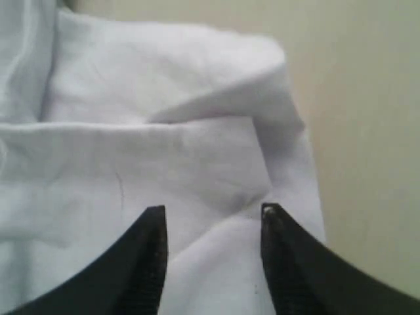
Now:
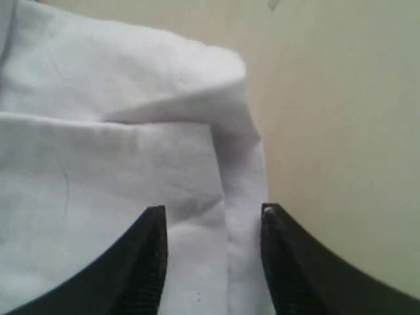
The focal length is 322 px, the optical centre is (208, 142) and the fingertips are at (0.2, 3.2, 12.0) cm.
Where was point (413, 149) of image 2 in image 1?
out of view
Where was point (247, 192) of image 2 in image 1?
[295, 183]
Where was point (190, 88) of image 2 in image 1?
[229, 81]
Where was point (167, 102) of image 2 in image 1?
[208, 98]
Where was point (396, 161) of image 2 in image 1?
out of view
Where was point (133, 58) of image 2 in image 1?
[170, 57]
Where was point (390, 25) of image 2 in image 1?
out of view
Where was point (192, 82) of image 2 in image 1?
[230, 75]
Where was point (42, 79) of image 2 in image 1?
[89, 88]
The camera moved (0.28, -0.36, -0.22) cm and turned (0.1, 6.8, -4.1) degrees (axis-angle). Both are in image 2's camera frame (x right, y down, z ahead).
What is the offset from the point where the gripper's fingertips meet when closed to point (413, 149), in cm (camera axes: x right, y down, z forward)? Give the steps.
Same point in image 1: out of view, so can't triangulate
Depth by eye ≈ 11.4 cm
Right of the camera = (x − centre x) × depth ÷ focal length = (413 − 208) × 11.4 ÷ 322 = 7.3 cm
Down from the camera = (y − centre y) × depth ÷ focal length = (149 − 142) × 11.4 ÷ 322 = 0.2 cm
From the fingertips = (right, down, depth) − fingertips = (7.3, 0.2, 11.4) − (0.2, 3.2, 12.0) = (7.1, -3.0, -0.6) cm
If I closed now, would that point be between the fingertips? no
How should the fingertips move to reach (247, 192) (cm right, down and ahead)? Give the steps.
Same point in image 1: (295, 183)
Lens distortion: small
With the camera's turn undone = (295, 183) rotated by (-0.1, -6.8, 4.1) degrees = (252, 187)
Parallax in x = 252 − 247 = 5 px, too small to triangulate
Depth by eye ≈ 12.8 cm
Right of the camera = (x − centre x) × depth ÷ focal length = (247 − 208) × 12.8 ÷ 322 = 1.6 cm
Down from the camera = (y − centre y) × depth ÷ focal length = (192 − 142) × 12.8 ÷ 322 = 2.0 cm
From the fingertips = (right, down, depth) − fingertips = (1.6, 2.0, 12.8) − (0.2, 3.2, 12.0) = (1.4, -1.2, 0.8) cm
If I closed now, would that point be between the fingertips? maybe
